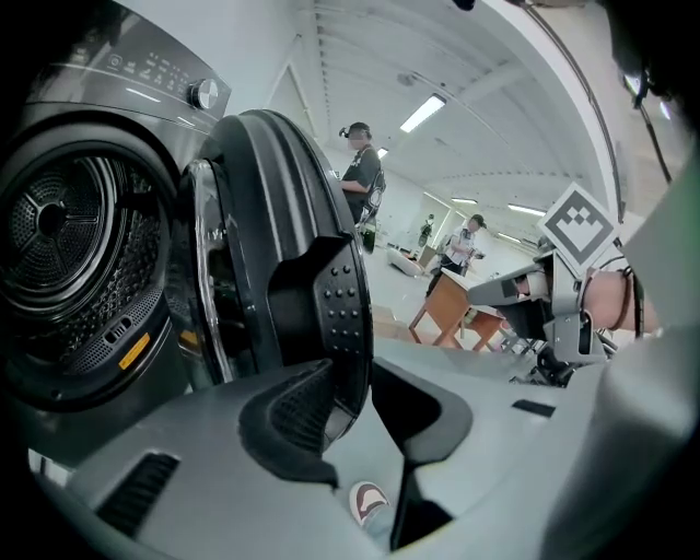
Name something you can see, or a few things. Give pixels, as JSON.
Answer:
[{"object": "door", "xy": [339, 306]}, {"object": "open drum", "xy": [66, 241]}]

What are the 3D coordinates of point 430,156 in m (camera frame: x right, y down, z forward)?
(1.970, -3.009, 3.233)

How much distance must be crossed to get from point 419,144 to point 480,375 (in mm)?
4302

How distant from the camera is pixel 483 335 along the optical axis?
119.9cm

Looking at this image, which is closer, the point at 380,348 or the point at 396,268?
the point at 380,348

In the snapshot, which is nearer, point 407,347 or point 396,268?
point 407,347

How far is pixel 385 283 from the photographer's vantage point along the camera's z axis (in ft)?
8.893

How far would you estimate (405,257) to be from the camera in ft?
11.792

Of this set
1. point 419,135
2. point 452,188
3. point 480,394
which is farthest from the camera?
point 452,188

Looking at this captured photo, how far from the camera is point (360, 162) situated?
1232 millimetres

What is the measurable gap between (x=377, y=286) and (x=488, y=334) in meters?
1.608

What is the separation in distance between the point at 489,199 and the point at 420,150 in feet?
8.338

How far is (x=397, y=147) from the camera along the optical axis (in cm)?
344.7

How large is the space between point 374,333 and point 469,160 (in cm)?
397.0

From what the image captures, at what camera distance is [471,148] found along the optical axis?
211.8 cm

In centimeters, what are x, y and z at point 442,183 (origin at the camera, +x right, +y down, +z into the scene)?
(293.8, -306.8, 437.7)

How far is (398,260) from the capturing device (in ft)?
11.934

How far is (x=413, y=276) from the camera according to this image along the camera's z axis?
3.685 metres
